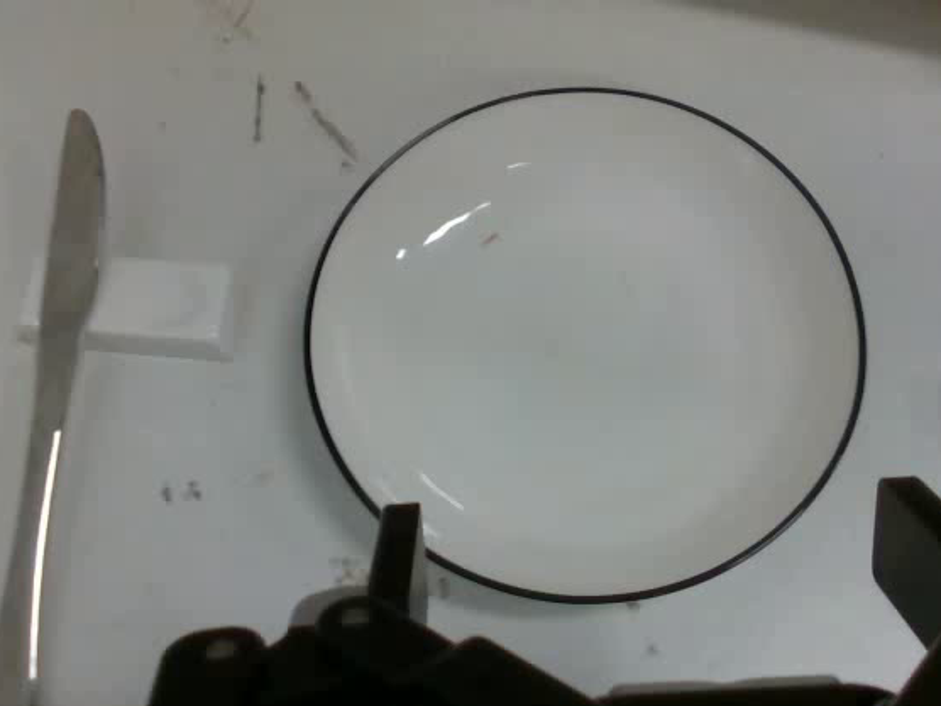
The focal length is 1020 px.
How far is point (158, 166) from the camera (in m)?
0.40
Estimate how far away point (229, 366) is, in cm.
37.4
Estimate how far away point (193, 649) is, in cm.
12.7
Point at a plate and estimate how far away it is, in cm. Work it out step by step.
Pixel: (584, 322)
Edges: (305, 345), (863, 345)
Size in pixels = 863 - 305 = 558 px
Physical size ≈ 18.8 cm
Distance = focal length * physical size / size in pixels = 1020 * 18.8 / 558 = 34.4 cm
